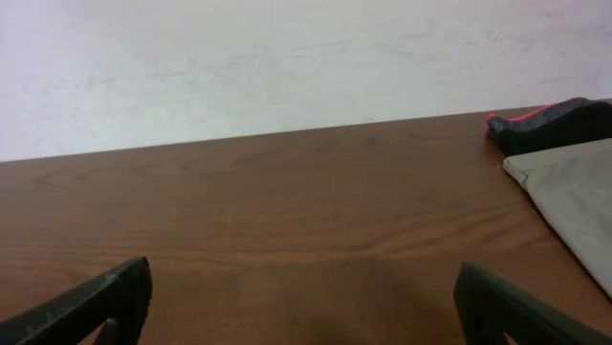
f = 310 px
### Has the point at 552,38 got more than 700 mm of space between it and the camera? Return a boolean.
false

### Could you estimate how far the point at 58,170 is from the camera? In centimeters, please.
60.6 cm

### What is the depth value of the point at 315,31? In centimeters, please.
50.9 cm

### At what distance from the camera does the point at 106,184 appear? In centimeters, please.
53.0 cm

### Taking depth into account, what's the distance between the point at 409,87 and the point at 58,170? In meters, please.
0.690 m

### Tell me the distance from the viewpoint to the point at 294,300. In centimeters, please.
28.7 cm

